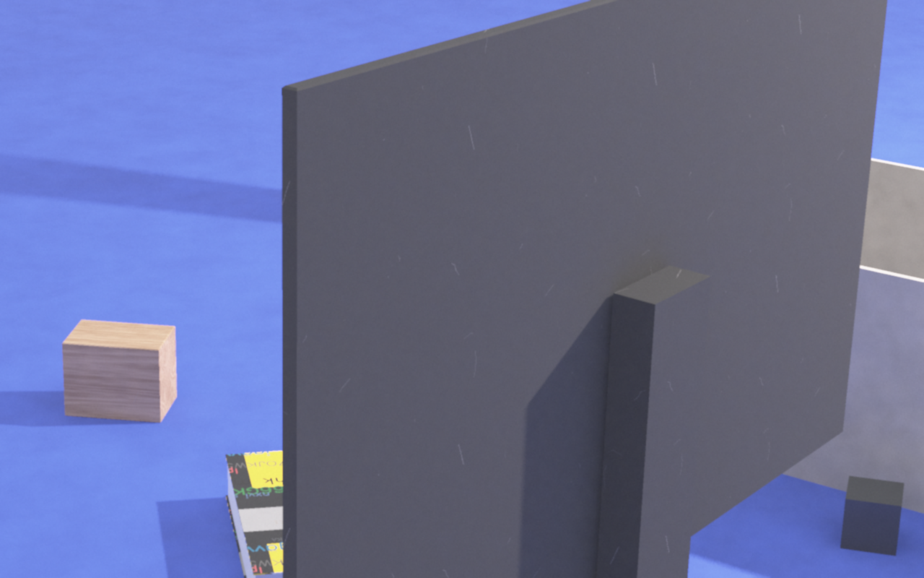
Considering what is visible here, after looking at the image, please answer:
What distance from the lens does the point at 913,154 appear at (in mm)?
2277

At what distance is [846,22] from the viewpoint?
1.170 m

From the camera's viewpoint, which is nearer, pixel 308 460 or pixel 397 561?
pixel 308 460

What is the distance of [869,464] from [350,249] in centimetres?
70.3

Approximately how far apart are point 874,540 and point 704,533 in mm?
114

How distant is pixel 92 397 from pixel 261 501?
9.73 inches

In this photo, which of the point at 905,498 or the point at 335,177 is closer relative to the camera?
the point at 335,177

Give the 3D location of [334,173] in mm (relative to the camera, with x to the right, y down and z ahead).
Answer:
(-52, -47, 817)

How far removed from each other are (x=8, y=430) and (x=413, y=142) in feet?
2.451

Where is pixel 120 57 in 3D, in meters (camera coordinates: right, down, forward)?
(-0.439, -0.298, 2.592)

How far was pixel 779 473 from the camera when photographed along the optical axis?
1.242 metres

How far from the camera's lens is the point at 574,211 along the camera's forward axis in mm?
974

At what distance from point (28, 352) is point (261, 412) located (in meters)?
0.229

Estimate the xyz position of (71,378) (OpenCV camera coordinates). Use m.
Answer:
(-0.296, 0.068, 1.526)

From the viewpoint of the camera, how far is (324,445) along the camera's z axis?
0.855 meters

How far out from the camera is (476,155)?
896 mm

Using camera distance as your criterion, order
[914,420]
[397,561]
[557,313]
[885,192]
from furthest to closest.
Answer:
[885,192] → [914,420] → [557,313] → [397,561]

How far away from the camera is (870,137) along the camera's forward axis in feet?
4.052

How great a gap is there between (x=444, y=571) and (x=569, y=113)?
224 millimetres

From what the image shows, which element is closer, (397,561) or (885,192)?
(397,561)

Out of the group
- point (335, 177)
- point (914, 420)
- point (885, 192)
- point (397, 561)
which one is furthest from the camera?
point (885, 192)

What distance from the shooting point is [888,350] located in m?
1.404

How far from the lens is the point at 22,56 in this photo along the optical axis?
258.0 cm
